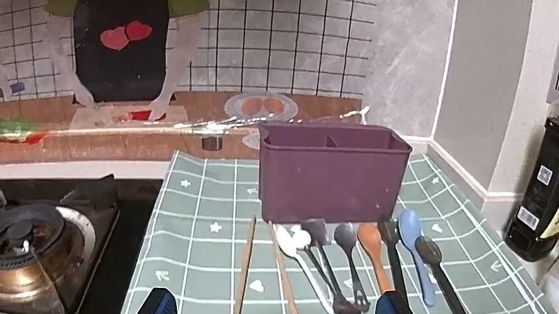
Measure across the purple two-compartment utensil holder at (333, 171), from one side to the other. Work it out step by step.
True size ≈ 13.5 cm
Edge pixels: (334, 122), (334, 222)
Apparent size = 222 - 122 = 100 px
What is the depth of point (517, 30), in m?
0.364
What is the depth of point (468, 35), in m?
0.482
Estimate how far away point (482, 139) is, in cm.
47.5
